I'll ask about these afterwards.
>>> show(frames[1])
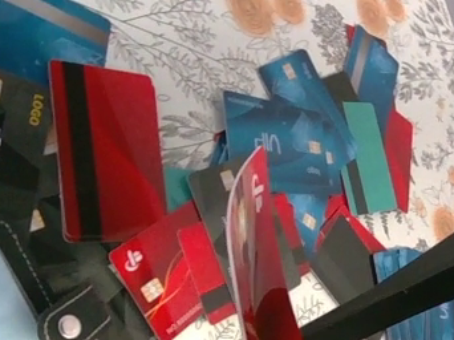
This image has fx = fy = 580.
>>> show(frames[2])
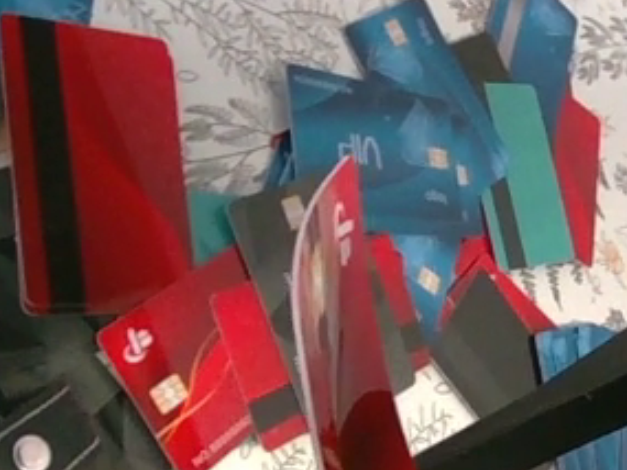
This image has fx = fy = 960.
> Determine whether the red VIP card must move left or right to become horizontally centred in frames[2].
right
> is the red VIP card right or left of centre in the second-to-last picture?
left
